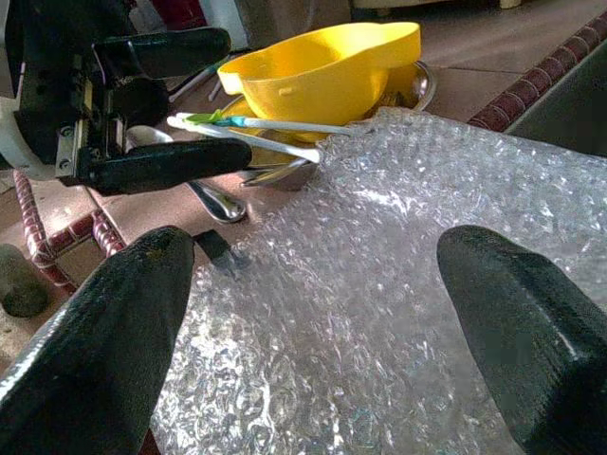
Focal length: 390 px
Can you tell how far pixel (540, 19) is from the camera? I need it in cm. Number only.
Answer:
32.8
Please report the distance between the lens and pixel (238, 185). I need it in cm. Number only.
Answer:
26.1
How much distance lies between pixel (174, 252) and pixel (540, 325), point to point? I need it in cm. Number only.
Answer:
7.4
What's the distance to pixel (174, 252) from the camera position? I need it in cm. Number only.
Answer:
8.8
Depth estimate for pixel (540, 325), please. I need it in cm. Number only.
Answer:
6.0
